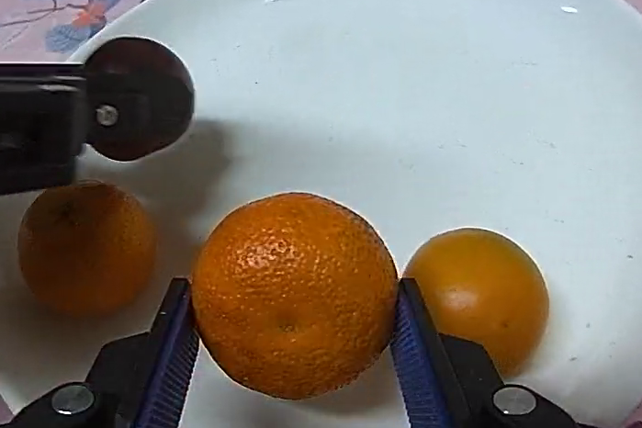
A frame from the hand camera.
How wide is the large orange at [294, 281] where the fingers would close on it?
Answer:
42 mm
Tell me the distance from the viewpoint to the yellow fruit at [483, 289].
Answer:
120 mm
